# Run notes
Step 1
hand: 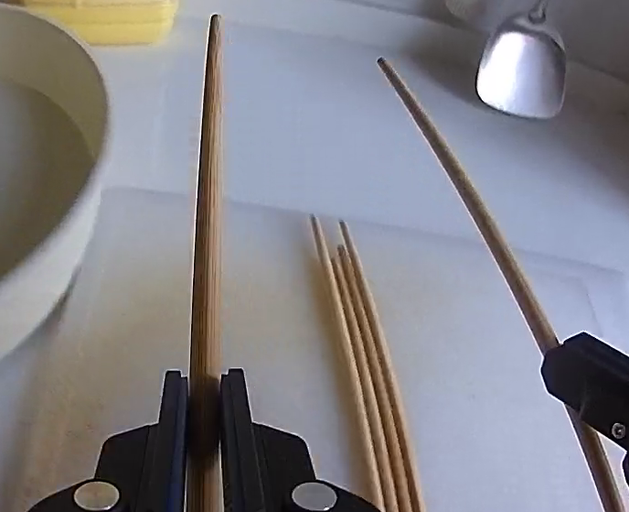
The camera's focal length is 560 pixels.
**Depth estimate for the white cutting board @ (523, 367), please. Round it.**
The white cutting board @ (523, 367) sits 31cm from the camera.

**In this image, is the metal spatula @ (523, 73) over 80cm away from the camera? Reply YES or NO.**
NO.

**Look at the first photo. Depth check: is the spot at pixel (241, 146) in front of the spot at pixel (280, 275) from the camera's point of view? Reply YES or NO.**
NO.

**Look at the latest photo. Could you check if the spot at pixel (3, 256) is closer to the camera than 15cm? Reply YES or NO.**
NO.

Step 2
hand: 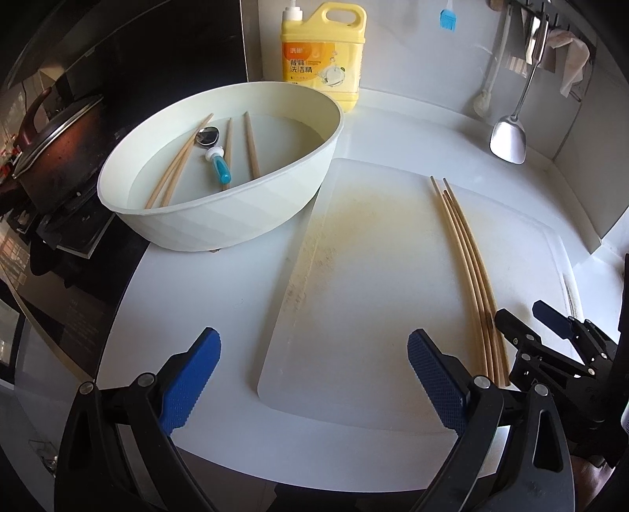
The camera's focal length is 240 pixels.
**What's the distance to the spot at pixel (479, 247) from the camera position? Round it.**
The spot at pixel (479, 247) appears at a camera distance of 21cm.

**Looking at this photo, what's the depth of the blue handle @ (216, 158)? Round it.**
The depth of the blue handle @ (216, 158) is 23cm.

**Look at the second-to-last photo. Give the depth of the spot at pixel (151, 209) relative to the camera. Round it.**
The spot at pixel (151, 209) has a depth from the camera of 32cm.

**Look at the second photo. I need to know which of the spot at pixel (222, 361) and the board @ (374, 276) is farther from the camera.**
For the spot at pixel (222, 361) versus the board @ (374, 276), the deeper object is the board @ (374, 276).

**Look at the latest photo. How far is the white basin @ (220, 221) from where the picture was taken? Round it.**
From the lens, the white basin @ (220, 221) is about 17cm away.

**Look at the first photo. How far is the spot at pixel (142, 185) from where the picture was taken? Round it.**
Seen from the camera, the spot at pixel (142, 185) lies at a depth of 33cm.

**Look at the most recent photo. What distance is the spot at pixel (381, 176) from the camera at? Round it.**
From the look of it, the spot at pixel (381, 176) is 26cm from the camera.

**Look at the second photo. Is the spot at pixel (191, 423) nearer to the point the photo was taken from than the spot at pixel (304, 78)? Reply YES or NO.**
YES.

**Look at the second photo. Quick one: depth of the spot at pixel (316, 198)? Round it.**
From where the picture was taken, the spot at pixel (316, 198) is about 24cm away.

